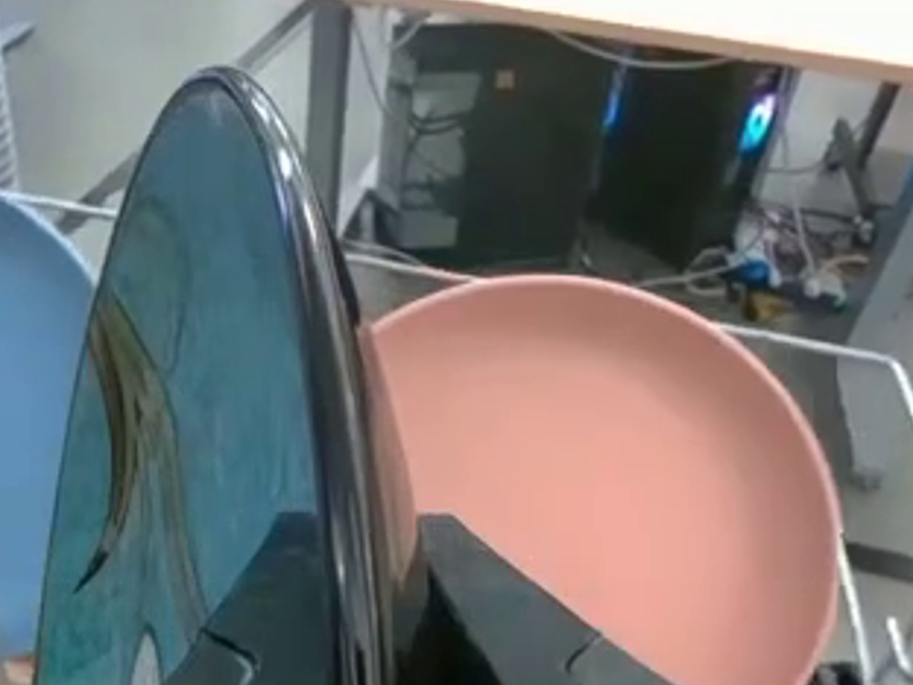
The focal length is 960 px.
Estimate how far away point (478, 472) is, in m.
0.343
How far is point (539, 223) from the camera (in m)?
2.289
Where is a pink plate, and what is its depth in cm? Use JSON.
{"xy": [604, 434], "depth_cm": 33.4}
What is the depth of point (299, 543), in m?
0.093
